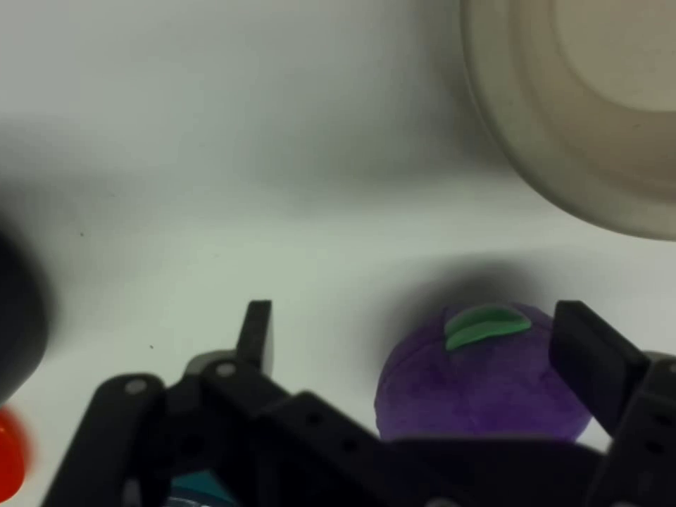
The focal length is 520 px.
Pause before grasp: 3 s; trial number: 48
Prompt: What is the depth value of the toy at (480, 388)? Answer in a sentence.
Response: In this image, the depth of the toy at (480, 388) is roughly 7.2 inches.

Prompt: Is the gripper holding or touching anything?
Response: The open jaws are around or just above a purple object, but it isn't clear that they are touching it.

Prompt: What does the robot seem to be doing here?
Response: It seems to be positioning its gripper to pick up a rounded purple object from a white surface.

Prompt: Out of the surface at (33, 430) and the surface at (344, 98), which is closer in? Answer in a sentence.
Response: Of the surface at (33, 430) and the surface at (344, 98), the camera is closer to the surface at (344, 98).

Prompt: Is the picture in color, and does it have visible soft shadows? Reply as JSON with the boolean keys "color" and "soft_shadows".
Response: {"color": true, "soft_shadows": true}

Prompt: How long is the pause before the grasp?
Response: The pause before the grasp is 3 seconds.

